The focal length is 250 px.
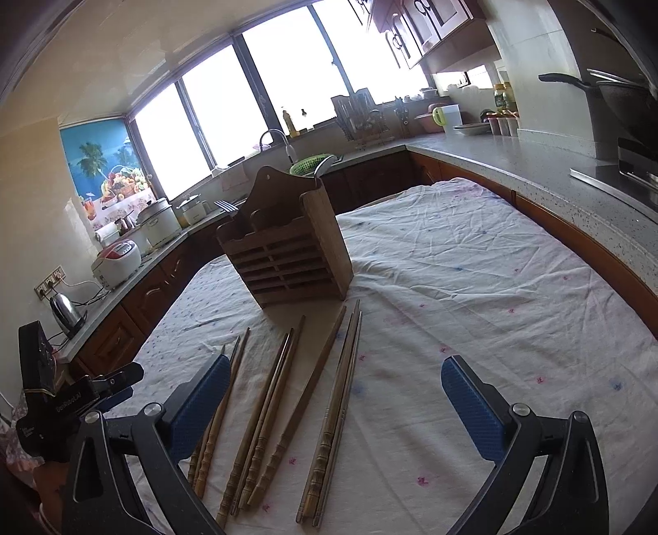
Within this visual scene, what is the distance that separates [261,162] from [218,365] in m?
1.851

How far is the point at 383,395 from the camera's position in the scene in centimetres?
18.0

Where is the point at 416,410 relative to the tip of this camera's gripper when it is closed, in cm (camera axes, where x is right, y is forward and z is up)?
(5.8, 2.9, -5.5)

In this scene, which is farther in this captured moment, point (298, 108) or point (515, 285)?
point (298, 108)

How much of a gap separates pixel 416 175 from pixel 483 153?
63.9 centimetres

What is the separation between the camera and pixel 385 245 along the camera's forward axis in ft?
1.223

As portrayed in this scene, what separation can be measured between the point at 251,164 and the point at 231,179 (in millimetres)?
200

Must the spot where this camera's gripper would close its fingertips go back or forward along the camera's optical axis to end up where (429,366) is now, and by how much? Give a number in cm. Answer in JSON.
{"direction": "forward", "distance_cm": 5.5}

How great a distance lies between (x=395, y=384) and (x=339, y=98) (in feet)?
5.538

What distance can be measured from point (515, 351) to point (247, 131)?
215.4cm

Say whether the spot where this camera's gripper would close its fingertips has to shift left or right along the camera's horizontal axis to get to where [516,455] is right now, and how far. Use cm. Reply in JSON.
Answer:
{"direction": "right", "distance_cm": 4.6}

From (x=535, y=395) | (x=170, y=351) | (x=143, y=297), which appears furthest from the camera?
(x=143, y=297)

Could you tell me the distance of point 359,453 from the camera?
0.146 meters

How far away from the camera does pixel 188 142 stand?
1716 mm

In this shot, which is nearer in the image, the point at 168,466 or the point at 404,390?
the point at 168,466

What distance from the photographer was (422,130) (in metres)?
1.320

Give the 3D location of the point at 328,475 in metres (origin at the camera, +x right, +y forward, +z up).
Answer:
(-0.004, 0.135, -0.131)

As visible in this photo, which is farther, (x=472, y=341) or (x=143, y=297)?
(x=143, y=297)

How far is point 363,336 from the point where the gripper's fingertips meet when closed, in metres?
0.117

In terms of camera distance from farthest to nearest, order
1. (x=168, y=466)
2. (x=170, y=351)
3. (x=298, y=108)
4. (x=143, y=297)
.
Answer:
(x=298, y=108), (x=143, y=297), (x=170, y=351), (x=168, y=466)

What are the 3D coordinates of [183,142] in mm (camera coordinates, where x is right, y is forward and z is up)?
(-1347, 1708, 1242)

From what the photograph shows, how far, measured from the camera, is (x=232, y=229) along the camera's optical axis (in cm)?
31.7

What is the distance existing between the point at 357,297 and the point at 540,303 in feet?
0.666

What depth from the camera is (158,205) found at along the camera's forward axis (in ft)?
4.237

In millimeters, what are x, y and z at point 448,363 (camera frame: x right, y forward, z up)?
(48, 96, -35)

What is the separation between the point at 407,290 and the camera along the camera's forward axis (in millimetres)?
272

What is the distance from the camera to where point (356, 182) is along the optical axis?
119.9 cm
